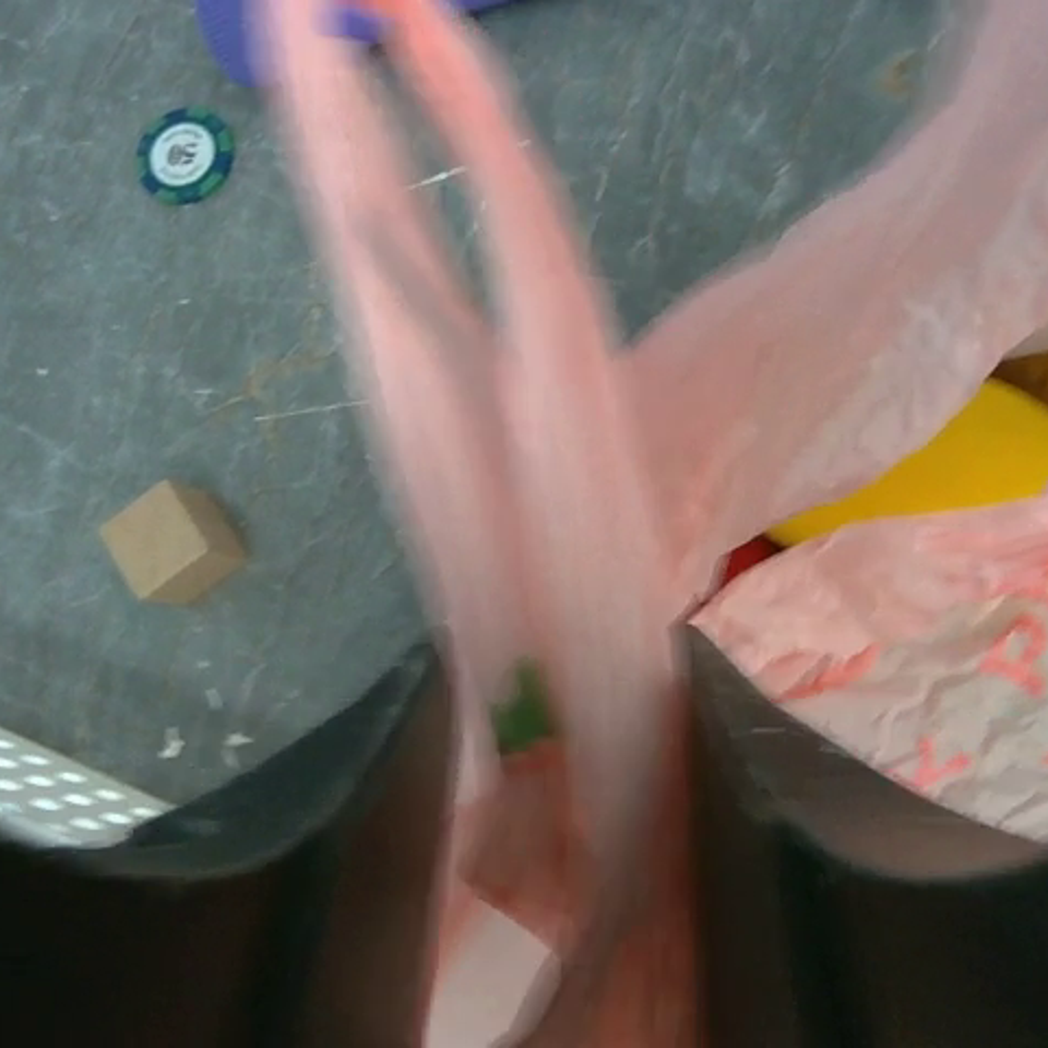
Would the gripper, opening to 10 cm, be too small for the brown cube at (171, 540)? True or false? False
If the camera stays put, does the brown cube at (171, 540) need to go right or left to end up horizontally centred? Right
